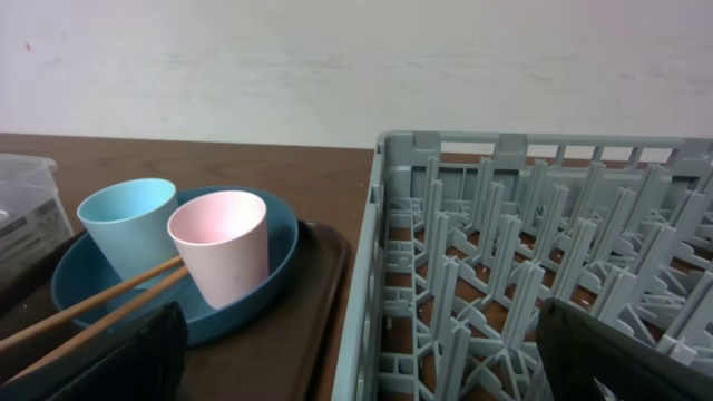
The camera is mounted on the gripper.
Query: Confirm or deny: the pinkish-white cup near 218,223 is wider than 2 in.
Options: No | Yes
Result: Yes
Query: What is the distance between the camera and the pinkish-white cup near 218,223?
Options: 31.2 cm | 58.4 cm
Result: 31.2 cm
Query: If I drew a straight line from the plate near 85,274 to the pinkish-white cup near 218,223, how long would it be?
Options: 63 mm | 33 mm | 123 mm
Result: 123 mm
